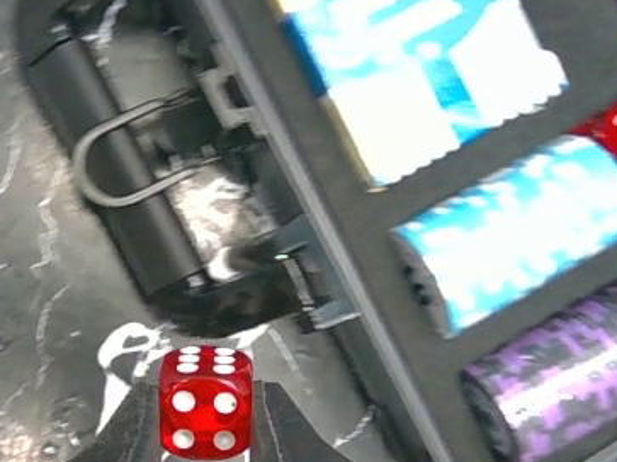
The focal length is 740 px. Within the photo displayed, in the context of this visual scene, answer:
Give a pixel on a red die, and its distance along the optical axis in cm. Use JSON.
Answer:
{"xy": [208, 401], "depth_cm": 13.5}

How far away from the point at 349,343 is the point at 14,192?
0.429 ft

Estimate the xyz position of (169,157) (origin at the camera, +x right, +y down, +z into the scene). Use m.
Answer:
(-0.048, -0.025, 0.252)

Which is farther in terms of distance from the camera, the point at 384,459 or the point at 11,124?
the point at 384,459

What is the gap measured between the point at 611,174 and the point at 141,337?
0.541 ft

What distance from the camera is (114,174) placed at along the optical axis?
244 millimetres

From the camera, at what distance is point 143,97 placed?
0.888 ft

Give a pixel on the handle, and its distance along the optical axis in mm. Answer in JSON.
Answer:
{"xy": [128, 169], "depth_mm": 245}

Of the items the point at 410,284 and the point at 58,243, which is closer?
the point at 410,284

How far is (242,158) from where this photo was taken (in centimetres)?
27.6

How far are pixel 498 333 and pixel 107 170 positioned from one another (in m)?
0.139

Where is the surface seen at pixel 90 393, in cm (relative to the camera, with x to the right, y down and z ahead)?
(-8.0, 5.9, 26.0)

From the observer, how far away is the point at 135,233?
0.249 metres

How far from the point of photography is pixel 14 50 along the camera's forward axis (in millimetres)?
258

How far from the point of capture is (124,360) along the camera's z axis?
10.40 inches

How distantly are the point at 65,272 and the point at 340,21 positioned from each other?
5.04 inches

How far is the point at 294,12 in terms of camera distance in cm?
22.1

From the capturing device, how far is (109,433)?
10.8 centimetres

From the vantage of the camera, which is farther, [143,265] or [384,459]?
[384,459]

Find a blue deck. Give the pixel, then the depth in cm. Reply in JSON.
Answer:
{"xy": [400, 24], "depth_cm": 22.8}
